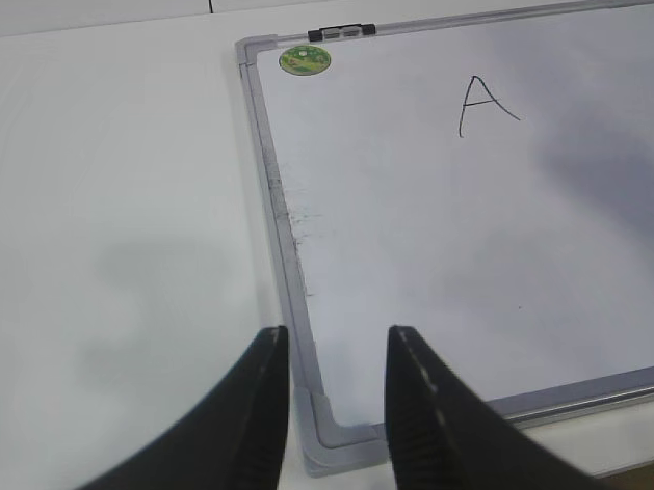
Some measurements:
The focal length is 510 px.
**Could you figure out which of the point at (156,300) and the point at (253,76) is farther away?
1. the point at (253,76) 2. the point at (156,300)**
1. the point at (253,76)

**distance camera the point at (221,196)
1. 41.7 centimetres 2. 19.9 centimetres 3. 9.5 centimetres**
1. 41.7 centimetres

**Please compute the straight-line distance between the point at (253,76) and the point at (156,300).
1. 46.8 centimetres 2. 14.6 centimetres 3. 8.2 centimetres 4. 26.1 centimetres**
4. 26.1 centimetres

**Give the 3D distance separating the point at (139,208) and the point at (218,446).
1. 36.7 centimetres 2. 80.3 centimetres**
1. 36.7 centimetres

